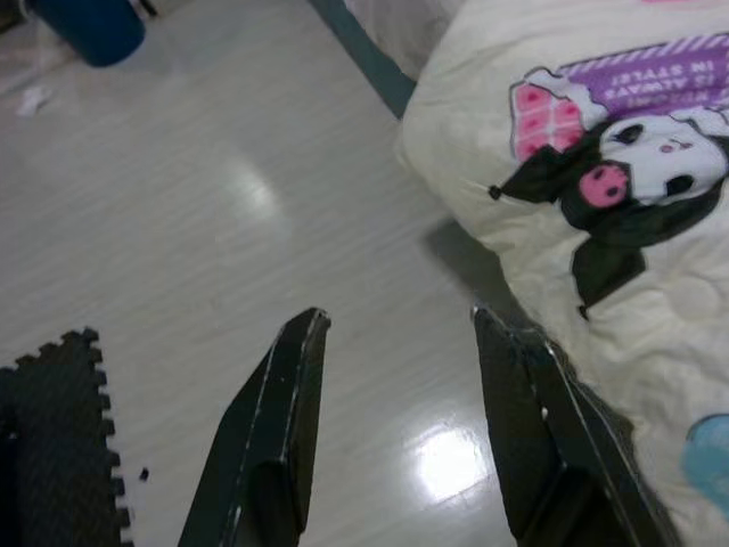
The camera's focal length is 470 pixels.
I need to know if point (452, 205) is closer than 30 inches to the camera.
Yep
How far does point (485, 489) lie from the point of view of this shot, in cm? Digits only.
72.8
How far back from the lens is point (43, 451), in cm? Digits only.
89.1
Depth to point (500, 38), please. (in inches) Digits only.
17.3
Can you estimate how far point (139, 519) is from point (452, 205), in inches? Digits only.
29.6
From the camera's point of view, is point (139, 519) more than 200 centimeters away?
Nope
